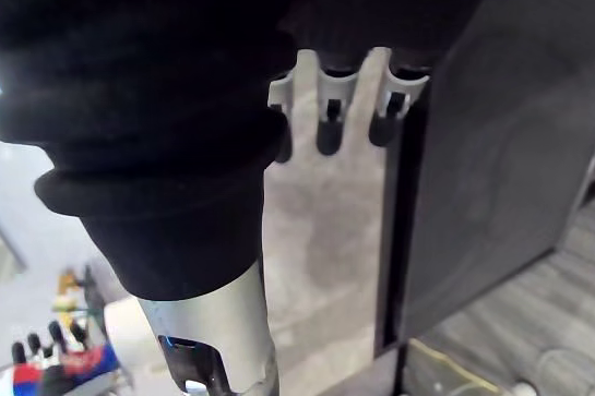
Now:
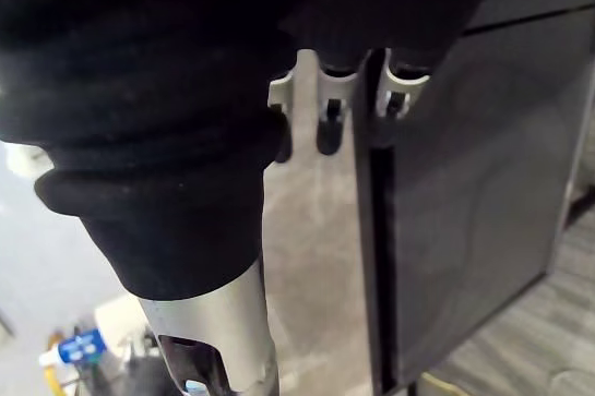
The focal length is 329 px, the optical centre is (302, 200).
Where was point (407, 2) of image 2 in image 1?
on the gripper
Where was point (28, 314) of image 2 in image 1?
[41, 249]
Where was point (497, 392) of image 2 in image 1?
[484, 364]
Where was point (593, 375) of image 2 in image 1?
[582, 355]
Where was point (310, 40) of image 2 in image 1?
on the gripper
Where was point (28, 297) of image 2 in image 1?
[41, 232]
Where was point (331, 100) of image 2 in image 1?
on the gripper
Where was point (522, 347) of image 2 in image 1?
[515, 323]
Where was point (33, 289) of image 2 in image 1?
[46, 225]
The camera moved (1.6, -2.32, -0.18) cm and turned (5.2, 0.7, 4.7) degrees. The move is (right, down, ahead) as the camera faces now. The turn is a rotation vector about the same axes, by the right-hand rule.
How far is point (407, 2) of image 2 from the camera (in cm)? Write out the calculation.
Same point in image 1: it moves with the camera, so can't triangulate
Depth ≈ 6.9 cm
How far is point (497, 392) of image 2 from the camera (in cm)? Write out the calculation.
Same point in image 1: (484, 364)
Lens distortion: small
Corrected for the turn = (484, 364) rotated by (-5.2, -0.7, -4.7) degrees = (502, 385)
Disparity in y = 385 − 392 = -7 px, too small to triangulate
Depth ≈ 104.6 cm
